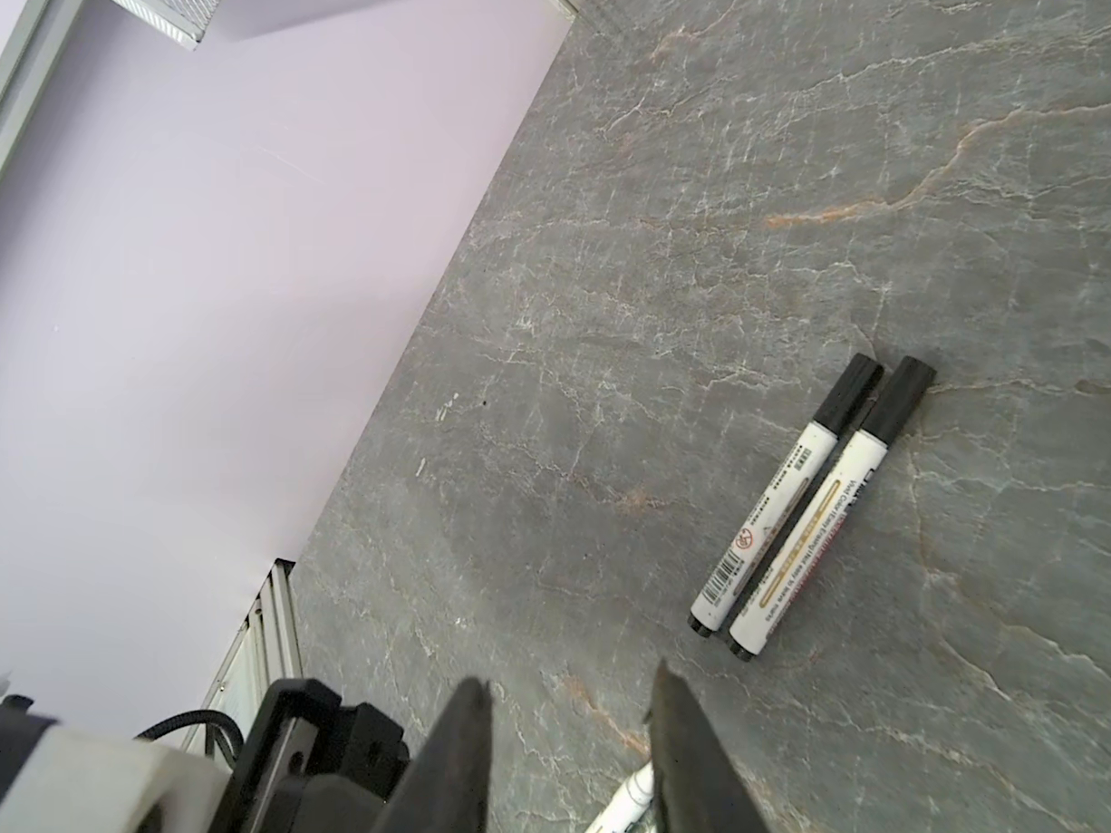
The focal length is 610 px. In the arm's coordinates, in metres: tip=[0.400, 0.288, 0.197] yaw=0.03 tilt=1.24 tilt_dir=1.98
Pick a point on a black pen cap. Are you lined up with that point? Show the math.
Black pen cap: at (864, 370)
Where the gripper would land if it went straight down: (973, 761)
Gap right in the image ≈ 0.008 m, after correcting for the viewing angle (in raw pixels, the point is left of the landing spot)
Gap up in the image ≈ 0.133 m
Image right, in the arm's axes = (cos(yaw), sin(yaw)) = (cos(0.03), sin(0.03)) = (1.000, 0.030)
Image up, in the arm's axes = (-sin(yaw), cos(yaw)) = (-0.030, 1.000)
Move = gap right × image right + gap up × image up = 0.008 × (1.000, 0.030) + 0.133 × (-0.030, 1.000) = (0.004, 0.133) m
Target = tip + move = (0.400, 0.288) + (0.004, 0.133) = (0.404, 0.421) m
Length of the move = √(0.004² + 0.133²) = 0.133 m
Lined up (within 0.02 m)? 0.133 ≥ 0.02, so no
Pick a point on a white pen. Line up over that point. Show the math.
White pen: at (791, 479)
Where the gripper would land if it went straight down: (973, 761)
Gap right in the image ≈ -0.034 m
Gap up in the image ≈ 0.100 m
Image right, in the arm's axes = (cos(yaw), sin(yaw)) = (cos(0.03), sin(0.03)) = (1.000, 0.030)
Image up, in the arm's axes = (-sin(yaw), cos(yaw)) = (-0.030, 1.000)
Move = gap right × image right + gap up × image up = -0.034 × (1.000, 0.030) + 0.100 × (-0.030, 1.000) = (-0.037, 0.099) m
Target = tip + move = (0.400, 0.288) + (-0.037, 0.099) = (0.363, 0.387) m
Length of the move = √((-0.037)² + 0.099²) = 0.106 m
Lined up already (within 0.02 m)? 0.106 ≥ 0.02, so no
